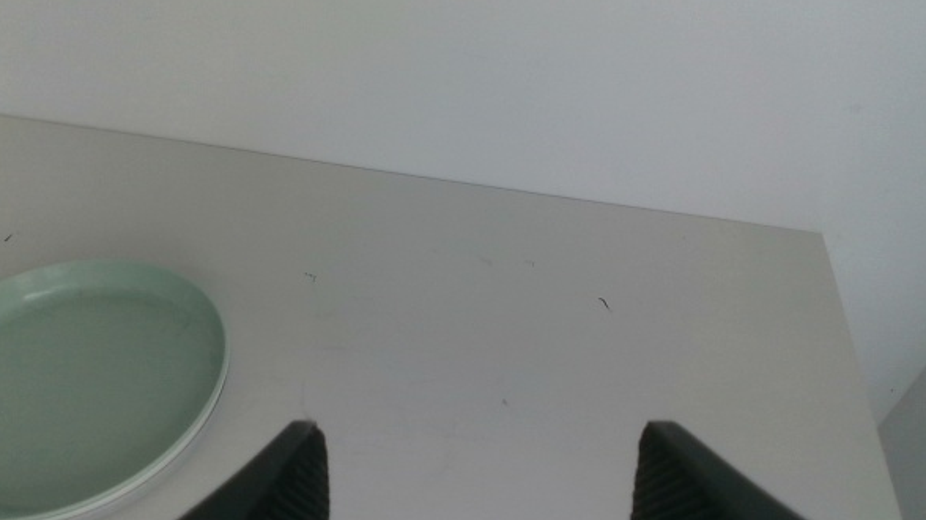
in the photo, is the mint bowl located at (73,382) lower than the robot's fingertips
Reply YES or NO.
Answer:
NO
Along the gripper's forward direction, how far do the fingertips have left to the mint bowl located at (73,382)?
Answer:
28.8cm
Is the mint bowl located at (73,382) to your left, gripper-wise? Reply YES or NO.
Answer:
YES
